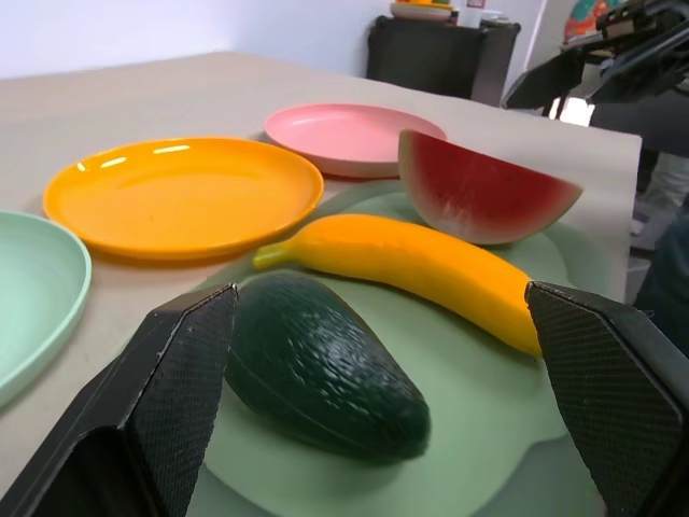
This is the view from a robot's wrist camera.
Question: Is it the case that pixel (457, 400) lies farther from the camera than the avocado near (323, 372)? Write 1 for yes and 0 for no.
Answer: 1

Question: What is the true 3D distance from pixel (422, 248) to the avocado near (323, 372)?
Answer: I'd say 11.4 cm.

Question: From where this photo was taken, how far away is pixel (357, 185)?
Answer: 38.5 cm, roughly.

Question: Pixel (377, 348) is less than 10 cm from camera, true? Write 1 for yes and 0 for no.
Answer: 0

